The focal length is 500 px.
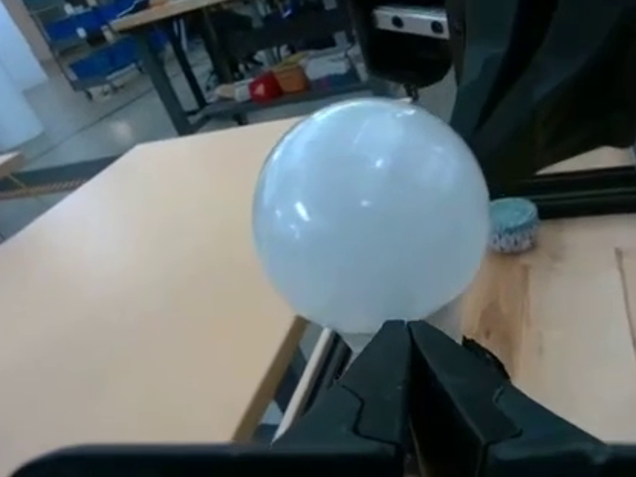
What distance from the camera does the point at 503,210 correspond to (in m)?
0.516

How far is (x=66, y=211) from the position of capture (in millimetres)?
1039

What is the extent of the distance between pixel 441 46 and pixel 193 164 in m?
0.890

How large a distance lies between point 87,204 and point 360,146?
1.035m

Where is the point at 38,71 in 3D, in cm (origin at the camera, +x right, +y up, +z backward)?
(-281.8, 169.5, -532.1)

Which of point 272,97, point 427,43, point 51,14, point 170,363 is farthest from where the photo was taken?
point 51,14

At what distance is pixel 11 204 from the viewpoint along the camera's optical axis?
3.618m

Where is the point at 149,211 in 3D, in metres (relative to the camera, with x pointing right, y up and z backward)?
(-0.297, 0.046, -0.907)

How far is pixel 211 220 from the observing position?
797mm

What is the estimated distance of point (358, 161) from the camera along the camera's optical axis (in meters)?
0.112

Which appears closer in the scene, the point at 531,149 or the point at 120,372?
the point at 531,149

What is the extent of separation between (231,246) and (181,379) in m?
0.239

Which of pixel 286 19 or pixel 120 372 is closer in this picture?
pixel 120 372

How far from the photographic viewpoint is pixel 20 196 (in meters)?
3.696

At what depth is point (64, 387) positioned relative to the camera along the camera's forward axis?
0.554m

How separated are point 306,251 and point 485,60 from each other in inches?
3.83

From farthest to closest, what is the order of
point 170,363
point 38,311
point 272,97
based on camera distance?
point 272,97, point 38,311, point 170,363

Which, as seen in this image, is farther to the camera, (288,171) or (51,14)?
(51,14)

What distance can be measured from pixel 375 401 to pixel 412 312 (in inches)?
1.93

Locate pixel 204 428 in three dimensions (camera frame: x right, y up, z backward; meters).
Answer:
(-0.099, -0.167, -0.438)

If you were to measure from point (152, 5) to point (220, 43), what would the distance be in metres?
0.614

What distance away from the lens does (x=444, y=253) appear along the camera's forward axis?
0.111 m

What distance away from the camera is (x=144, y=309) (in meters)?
0.639
